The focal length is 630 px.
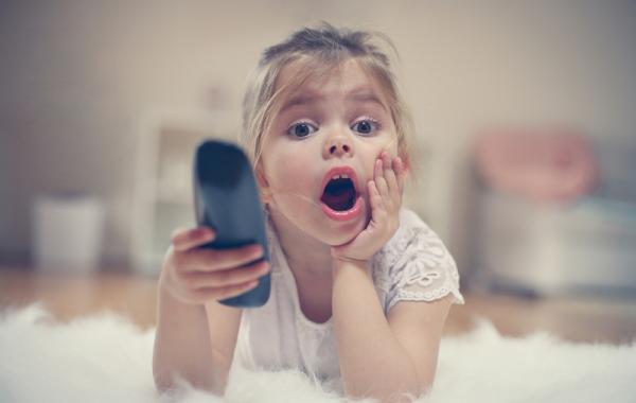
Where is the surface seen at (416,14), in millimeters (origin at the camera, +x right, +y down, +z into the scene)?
(423, -808, 2711)

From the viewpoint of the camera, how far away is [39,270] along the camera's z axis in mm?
2092

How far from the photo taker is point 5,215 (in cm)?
252

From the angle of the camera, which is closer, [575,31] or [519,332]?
[519,332]

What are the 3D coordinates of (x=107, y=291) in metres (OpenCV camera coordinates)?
(-0.59, 0.25, 1.77)

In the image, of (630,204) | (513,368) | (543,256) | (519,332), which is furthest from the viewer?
(630,204)

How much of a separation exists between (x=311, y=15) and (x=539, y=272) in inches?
52.9

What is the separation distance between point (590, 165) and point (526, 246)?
1.62 feet

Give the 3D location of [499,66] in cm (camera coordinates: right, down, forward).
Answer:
(81, -60, 280)

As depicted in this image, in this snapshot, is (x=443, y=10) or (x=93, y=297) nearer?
(x=93, y=297)

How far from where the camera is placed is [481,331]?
1133mm

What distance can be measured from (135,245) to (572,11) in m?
2.16

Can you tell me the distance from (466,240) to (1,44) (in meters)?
2.10

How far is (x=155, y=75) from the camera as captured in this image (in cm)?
261

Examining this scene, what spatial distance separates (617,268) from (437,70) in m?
1.11

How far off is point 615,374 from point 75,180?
231 centimetres

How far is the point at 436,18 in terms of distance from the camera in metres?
2.72

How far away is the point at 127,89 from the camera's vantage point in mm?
2592

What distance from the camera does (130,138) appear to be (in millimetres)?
2615

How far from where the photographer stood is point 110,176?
8.54 ft

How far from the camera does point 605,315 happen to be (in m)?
1.84

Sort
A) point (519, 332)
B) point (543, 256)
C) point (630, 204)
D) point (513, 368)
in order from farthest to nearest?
point (630, 204), point (543, 256), point (519, 332), point (513, 368)

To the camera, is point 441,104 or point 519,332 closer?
point 519,332
